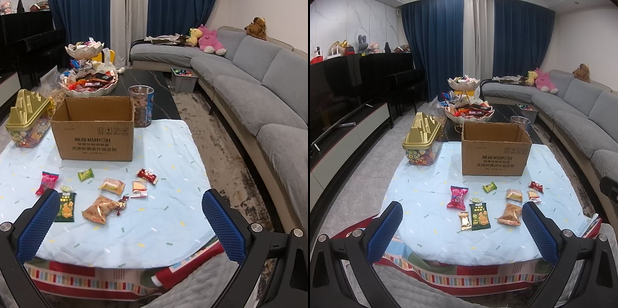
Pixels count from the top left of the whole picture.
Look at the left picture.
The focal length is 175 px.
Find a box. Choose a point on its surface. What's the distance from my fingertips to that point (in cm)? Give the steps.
Where the fingertips would meet: at (133, 186), depth ≈ 12.9 cm
Box: at (96, 128), depth ≈ 45.3 cm
Forward = object depth − fingertip depth = 45.3 − 12.9 = 32.4 cm
Right of the fingertips ≈ -9.4 cm
Down from the fingertips ≈ -6.1 cm
Straight-line distance = √(forward² + right² + down²) = √(32.4² + (-9.4)² + (-6.1)²) = 34.3 cm
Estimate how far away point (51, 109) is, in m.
0.681
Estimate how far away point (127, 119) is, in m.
0.606
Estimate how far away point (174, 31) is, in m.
2.422
